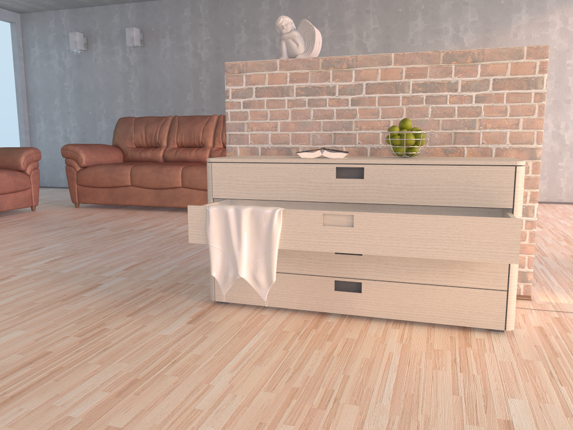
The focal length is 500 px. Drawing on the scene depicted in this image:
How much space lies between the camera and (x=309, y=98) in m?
2.29

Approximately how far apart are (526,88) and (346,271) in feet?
3.47

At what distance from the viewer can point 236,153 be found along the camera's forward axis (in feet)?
8.01

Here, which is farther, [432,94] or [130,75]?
[130,75]

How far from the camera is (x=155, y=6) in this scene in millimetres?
6410

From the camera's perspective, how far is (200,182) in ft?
15.1

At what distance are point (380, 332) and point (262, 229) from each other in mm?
561

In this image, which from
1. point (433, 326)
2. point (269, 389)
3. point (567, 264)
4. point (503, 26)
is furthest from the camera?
point (503, 26)

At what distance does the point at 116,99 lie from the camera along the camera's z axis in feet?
22.2

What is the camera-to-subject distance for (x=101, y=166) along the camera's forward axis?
497 cm

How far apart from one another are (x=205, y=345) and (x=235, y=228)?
409mm

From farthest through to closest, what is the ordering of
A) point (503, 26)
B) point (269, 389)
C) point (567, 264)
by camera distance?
point (503, 26) > point (567, 264) > point (269, 389)

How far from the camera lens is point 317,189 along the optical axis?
6.15 ft

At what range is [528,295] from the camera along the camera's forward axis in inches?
84.0

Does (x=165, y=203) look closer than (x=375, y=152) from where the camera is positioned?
No

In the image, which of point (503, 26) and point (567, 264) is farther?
point (503, 26)

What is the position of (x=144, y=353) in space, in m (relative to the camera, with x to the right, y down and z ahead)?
(-0.46, 0.45, 1.61)

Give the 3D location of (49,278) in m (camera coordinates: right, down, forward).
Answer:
(-1.19, 0.32, 2.49)

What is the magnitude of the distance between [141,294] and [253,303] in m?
0.56

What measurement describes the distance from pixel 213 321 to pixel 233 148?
3.00 ft

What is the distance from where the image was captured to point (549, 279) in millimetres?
2449

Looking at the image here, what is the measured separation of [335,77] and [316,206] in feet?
2.08

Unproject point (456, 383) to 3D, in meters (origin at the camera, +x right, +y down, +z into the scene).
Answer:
(0.48, 0.48, 1.41)
